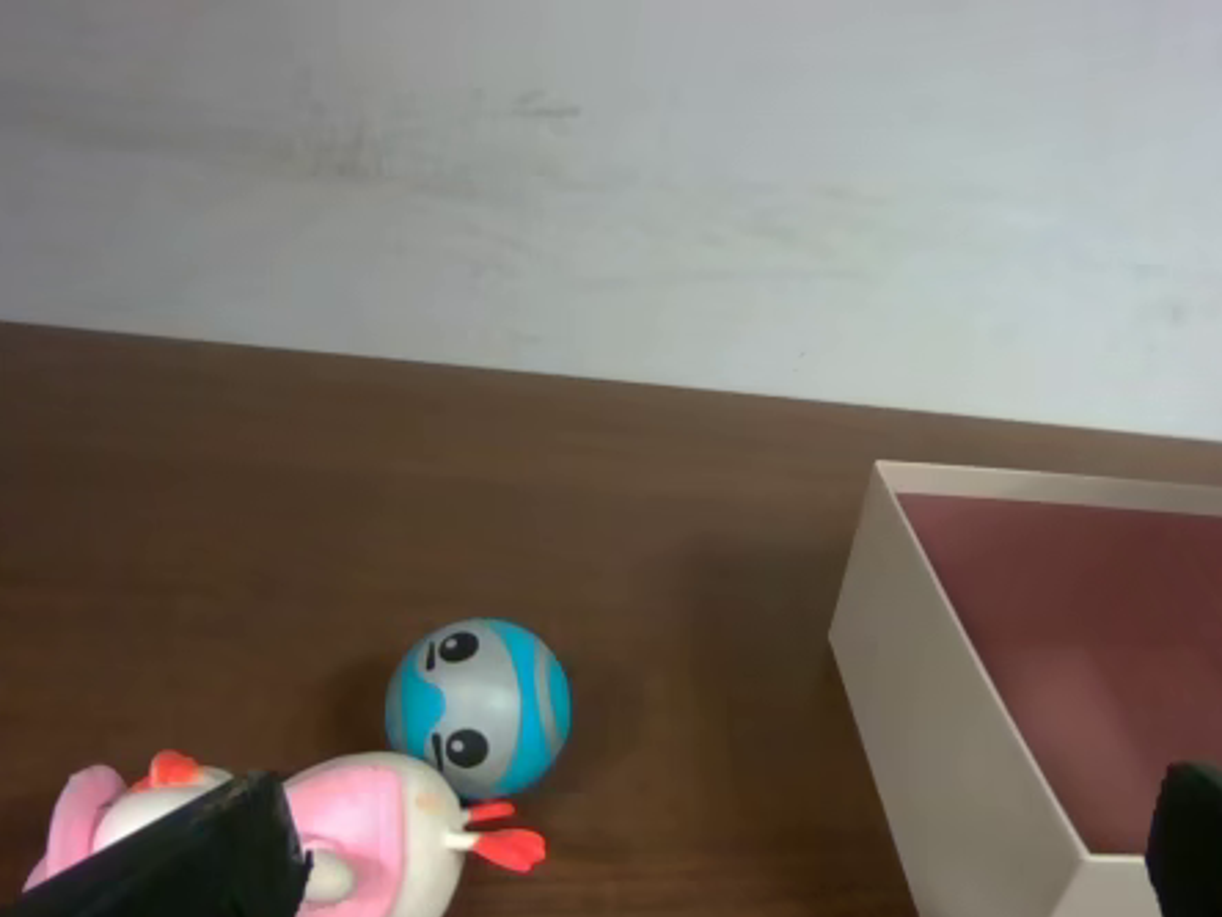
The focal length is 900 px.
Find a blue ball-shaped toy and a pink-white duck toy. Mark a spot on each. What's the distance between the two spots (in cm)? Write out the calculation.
Blue ball-shaped toy: at (477, 714), depth ≈ 27.0 cm
Pink-white duck toy: at (381, 816), depth ≈ 23.3 cm
Difference in the image plane ≈ 2.4 cm
Depth difference = 27.0 - 23.3 = 3.7 cm
Straight-line distance = √(difference in the image plane² + depth difference²) = √(2.4² + 3.7²) = 4.4 cm
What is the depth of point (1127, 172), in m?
0.590
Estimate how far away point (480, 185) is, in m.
0.552
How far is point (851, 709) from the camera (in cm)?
37.0
